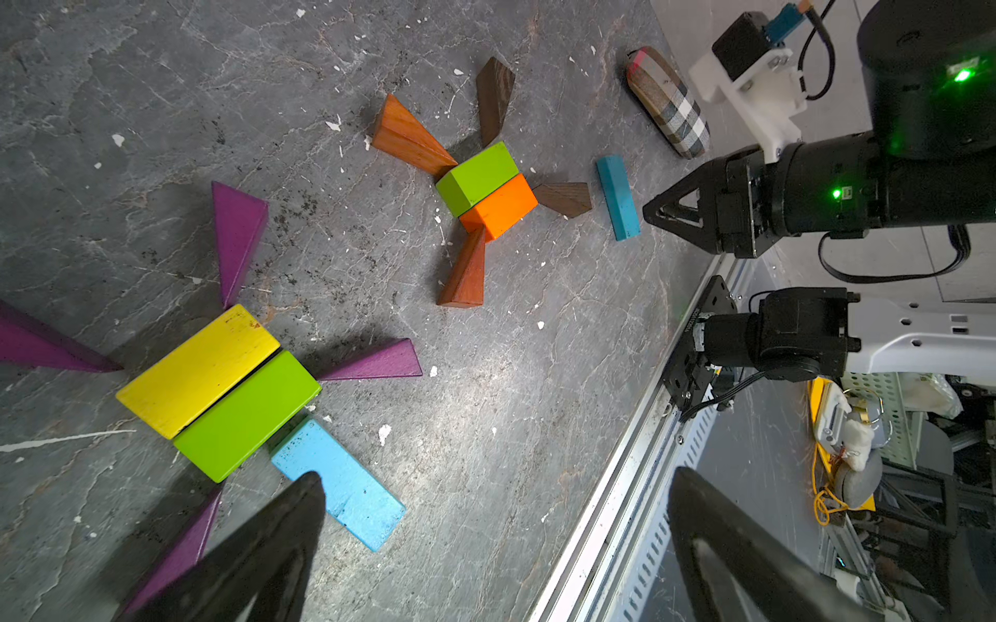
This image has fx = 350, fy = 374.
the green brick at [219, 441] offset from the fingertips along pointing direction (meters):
0.060
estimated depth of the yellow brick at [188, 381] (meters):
0.166
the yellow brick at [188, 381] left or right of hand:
left
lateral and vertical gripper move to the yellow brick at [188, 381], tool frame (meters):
left: 0.147; down: 0.020
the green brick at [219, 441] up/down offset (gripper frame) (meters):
down: 0.048
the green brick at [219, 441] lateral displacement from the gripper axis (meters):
left: 0.135
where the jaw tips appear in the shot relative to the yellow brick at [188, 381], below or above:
below
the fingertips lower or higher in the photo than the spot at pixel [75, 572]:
higher
